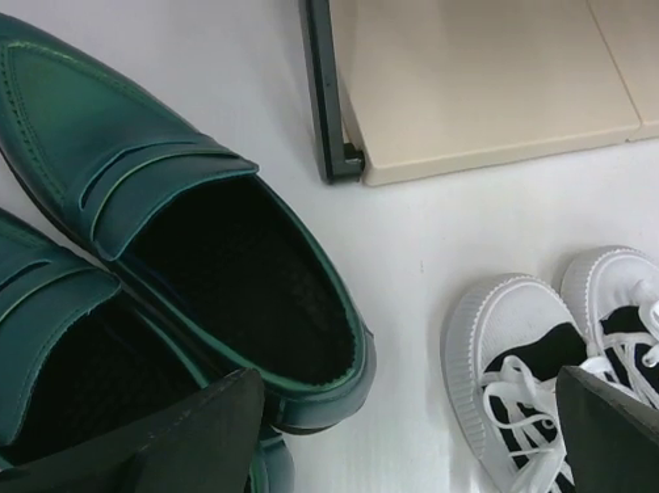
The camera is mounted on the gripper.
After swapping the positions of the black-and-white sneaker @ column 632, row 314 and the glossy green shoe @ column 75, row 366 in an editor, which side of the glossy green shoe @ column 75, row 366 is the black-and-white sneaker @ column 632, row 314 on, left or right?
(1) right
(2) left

(2)

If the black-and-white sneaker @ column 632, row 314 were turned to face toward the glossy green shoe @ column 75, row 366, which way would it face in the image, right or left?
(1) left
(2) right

(1)

